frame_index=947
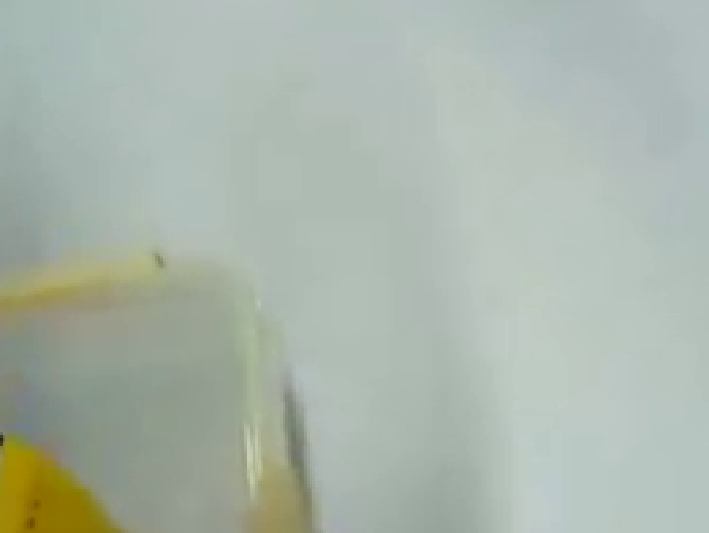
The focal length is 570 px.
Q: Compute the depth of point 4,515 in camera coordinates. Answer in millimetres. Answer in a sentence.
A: The distance between the lens and point 4,515 is 60mm.
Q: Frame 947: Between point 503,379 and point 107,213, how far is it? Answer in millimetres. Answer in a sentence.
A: Point 107,213 and point 503,379 are 175mm apart.
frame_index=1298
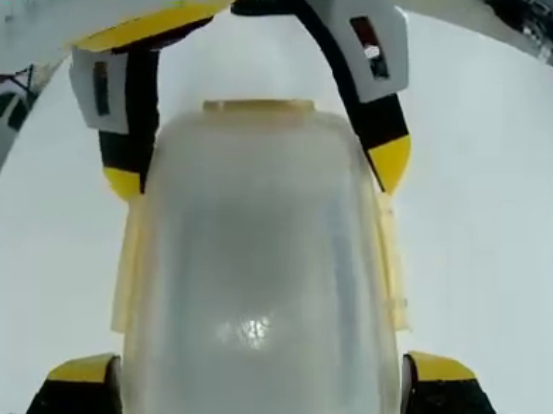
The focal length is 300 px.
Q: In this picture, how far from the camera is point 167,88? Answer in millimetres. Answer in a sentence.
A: The camera depth at point 167,88 is 270mm.
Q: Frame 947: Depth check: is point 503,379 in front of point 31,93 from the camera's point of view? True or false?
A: True.
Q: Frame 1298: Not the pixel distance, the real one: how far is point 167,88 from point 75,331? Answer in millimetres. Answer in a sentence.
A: The distance of point 167,88 from point 75,331 is about 236mm.
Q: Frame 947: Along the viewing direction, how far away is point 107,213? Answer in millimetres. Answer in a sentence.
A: The estimated depth of point 107,213 from the camera is 231mm.
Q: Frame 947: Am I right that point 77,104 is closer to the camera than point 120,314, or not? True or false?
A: False.
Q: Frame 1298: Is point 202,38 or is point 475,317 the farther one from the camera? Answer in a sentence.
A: Depth comparison of point 202,38 and point 475,317: the farther is point 202,38.
